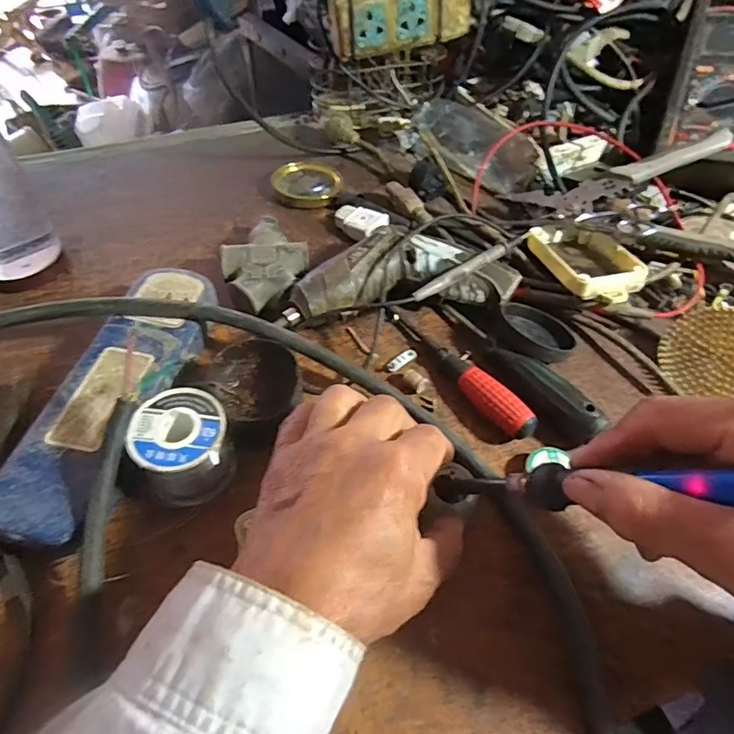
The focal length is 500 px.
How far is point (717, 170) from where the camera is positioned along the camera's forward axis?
456 mm

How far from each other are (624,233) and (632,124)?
18.0 centimetres

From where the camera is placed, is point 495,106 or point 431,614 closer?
point 431,614

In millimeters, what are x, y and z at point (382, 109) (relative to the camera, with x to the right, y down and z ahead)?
(17, -299, 575)

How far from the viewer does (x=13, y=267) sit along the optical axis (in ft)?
1.293

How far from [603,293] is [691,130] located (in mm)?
224

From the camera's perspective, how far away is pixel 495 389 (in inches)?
13.20

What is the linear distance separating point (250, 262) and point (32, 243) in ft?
0.547

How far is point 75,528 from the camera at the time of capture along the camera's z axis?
10.23 inches

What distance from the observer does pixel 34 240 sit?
0.377m

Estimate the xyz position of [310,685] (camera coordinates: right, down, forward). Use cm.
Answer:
(-2.0, 11.3, 17.9)

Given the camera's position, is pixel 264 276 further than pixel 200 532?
Yes

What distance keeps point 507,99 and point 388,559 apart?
1.744ft

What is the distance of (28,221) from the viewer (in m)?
0.363

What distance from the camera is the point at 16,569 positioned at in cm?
26.8

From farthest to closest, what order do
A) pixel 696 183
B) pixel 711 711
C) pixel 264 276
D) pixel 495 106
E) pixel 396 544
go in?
pixel 711 711 > pixel 495 106 > pixel 696 183 > pixel 264 276 > pixel 396 544

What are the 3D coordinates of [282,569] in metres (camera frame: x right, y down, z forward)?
(-0.034, 0.081, 0.201)

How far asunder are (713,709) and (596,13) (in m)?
1.128

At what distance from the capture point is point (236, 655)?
17.5cm

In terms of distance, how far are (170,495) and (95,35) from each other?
255.2 centimetres

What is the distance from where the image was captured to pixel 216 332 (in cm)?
38.1

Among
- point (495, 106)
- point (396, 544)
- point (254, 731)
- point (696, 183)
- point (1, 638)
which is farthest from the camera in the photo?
point (495, 106)

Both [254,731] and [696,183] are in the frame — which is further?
[696,183]
